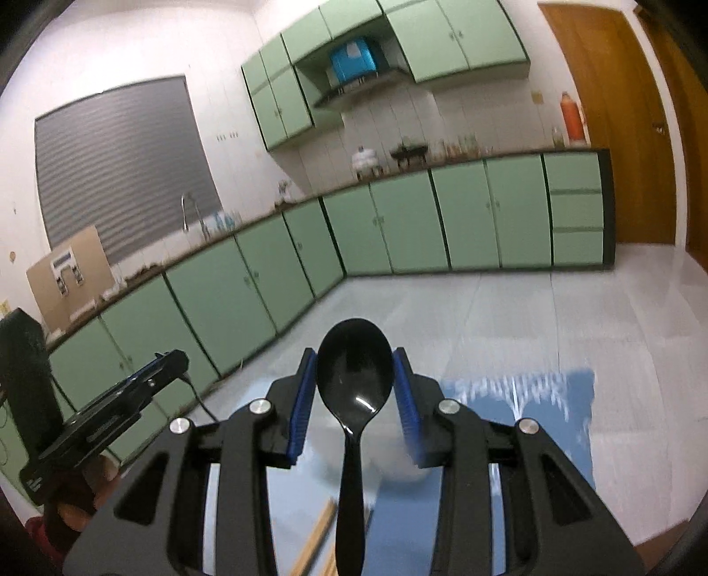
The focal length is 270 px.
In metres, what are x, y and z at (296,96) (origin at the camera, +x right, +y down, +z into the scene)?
(-0.494, -1.629, 1.833)

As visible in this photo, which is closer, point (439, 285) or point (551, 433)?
point (551, 433)

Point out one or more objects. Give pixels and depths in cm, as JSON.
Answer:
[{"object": "black plastic spoon", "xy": [355, 381], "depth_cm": 10.7}, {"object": "blurred white cup", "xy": [394, 461], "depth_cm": 24.8}]

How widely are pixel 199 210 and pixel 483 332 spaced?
211.0 cm

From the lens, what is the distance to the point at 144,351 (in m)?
1.08

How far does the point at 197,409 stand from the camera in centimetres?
127.4

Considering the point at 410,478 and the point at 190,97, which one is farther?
the point at 190,97

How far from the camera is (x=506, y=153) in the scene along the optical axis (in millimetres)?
1253

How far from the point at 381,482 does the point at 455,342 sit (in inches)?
41.70

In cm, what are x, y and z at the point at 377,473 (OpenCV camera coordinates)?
(2.8, 23.2, 28.5)

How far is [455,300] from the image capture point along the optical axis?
156.0 cm

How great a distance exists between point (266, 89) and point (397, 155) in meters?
1.43

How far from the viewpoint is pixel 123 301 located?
0.99m

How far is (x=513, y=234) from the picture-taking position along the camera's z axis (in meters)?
1.47

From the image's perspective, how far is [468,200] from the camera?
153.0 cm

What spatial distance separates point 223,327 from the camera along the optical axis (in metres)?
1.46

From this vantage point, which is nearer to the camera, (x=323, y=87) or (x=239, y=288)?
(x=239, y=288)

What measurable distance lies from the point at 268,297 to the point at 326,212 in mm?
891
